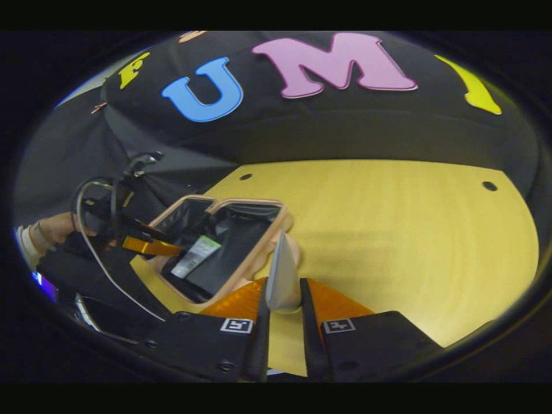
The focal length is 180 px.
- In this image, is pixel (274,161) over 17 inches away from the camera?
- Yes
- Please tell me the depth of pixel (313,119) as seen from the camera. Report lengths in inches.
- About 19.0 inches.
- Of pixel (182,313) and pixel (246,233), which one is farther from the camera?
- Pixel (246,233) sits farther back.
